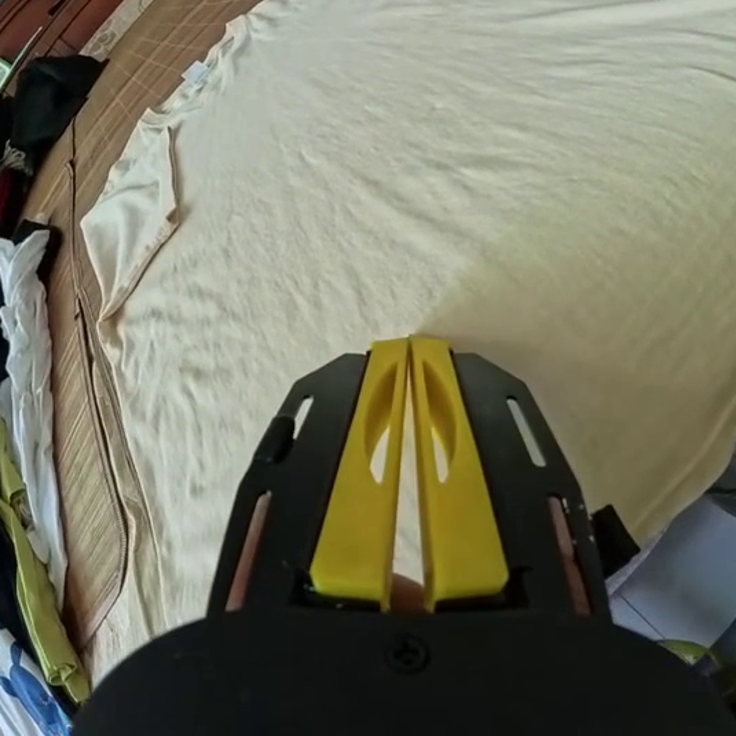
(1) What's the z-distance of point (625, 226) from the camera?
Solution: 13.7 centimeters
(2) Looking at this photo, is point (383, 37) farther from the camera than point (304, 57)? (Y/N)
Solution: N
(3) How far do you reckon point (383, 37) is from point (625, 226)?
Solution: 29.3 centimeters
